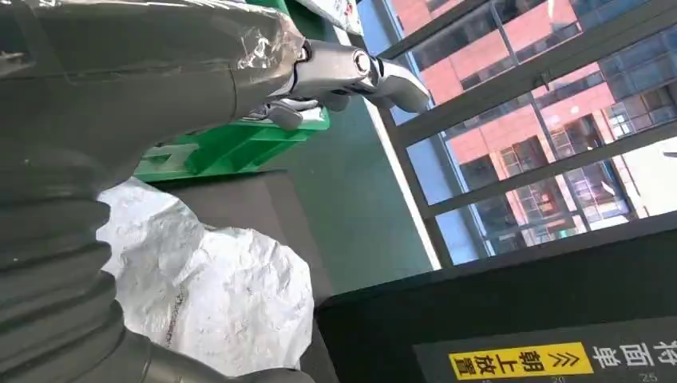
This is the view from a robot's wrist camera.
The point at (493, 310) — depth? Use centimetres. 24.8cm
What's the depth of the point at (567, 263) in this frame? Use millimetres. 221mm
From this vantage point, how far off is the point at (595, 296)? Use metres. 0.214m
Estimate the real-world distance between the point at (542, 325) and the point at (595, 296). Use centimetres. 3.8cm
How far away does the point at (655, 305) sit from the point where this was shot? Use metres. 0.199m
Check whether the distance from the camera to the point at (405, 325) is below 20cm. no
